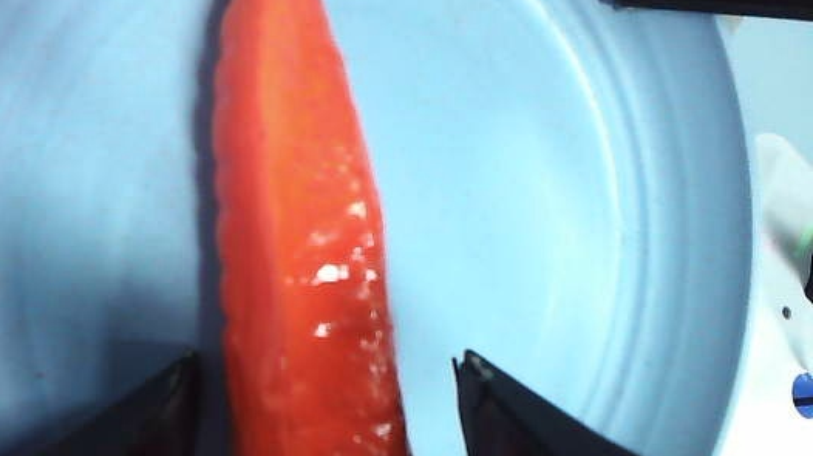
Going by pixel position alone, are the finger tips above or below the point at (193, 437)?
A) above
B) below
A

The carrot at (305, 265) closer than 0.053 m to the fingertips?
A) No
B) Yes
B

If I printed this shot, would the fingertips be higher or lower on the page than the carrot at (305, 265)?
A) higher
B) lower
B

